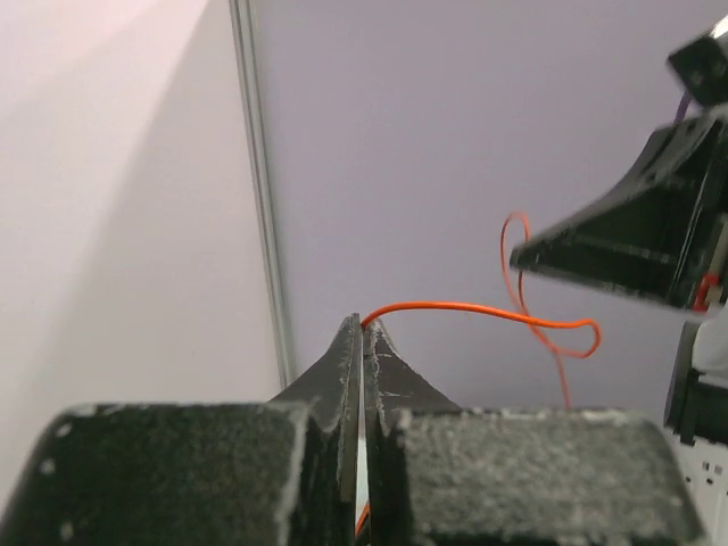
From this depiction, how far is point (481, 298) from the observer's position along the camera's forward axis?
2.543 feet

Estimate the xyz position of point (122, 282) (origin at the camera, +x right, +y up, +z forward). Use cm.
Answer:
(-38.3, -1.0, 68.7)

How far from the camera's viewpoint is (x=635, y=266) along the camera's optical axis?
23.4 centimetres

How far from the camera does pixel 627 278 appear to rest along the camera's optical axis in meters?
0.23

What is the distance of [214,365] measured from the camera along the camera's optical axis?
87.9cm

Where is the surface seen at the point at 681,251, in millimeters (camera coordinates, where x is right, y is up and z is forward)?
(158, 12, 221)

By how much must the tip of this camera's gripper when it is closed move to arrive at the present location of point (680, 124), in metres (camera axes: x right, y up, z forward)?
(0.167, 0.098, 0.083)

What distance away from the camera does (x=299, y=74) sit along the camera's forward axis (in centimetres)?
80.8

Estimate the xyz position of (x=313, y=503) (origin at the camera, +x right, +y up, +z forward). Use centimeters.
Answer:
(-0.5, -2.3, 4.4)

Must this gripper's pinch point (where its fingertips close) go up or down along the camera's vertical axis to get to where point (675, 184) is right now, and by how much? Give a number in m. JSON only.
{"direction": "up", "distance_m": 0.063}

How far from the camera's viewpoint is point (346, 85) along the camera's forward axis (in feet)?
2.53

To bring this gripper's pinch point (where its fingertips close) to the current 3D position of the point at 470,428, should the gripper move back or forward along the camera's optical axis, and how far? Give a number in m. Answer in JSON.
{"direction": "back", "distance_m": 0.116}

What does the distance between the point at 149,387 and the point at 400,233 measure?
1.691ft

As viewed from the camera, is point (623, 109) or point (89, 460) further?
point (623, 109)

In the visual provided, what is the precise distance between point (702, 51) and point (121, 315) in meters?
0.75

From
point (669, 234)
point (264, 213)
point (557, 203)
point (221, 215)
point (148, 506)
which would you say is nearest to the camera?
point (148, 506)

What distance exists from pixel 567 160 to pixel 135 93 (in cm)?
64.6

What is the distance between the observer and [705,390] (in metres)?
0.47

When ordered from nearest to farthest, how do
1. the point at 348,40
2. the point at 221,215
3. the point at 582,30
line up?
1. the point at 582,30
2. the point at 348,40
3. the point at 221,215

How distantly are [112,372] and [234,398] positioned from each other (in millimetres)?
298

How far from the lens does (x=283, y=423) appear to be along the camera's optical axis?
35 millimetres

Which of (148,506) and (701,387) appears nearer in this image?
(148,506)

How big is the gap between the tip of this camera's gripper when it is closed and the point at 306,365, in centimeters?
94.3

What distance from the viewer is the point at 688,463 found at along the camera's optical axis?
1.518 ft

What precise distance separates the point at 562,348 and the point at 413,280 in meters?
0.28

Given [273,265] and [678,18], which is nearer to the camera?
[678,18]

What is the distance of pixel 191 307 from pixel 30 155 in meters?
0.35
